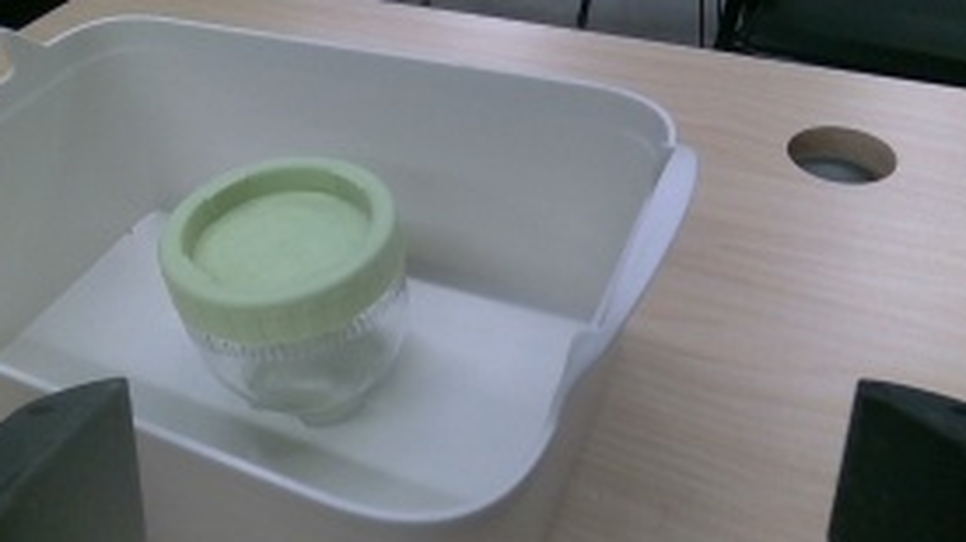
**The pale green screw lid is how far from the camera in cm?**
Roughly 25.3 centimeters

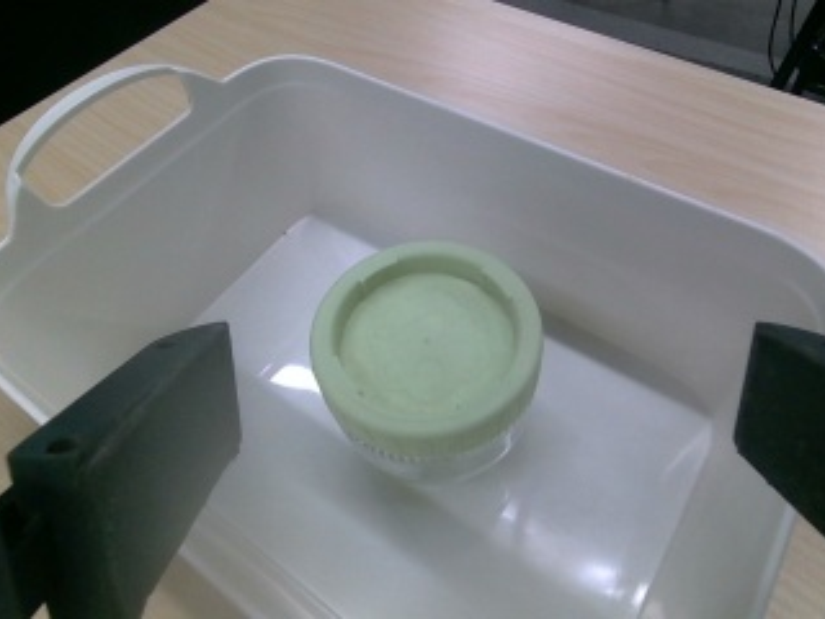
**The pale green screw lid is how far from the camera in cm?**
Roughly 19.5 centimeters

